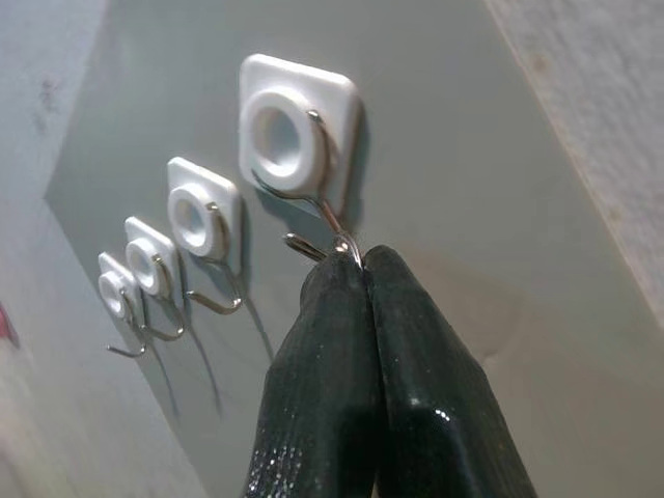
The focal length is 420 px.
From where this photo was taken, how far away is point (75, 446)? ~0.561 m
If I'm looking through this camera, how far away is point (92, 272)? ~0.289 m
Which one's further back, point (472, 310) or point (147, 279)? point (147, 279)
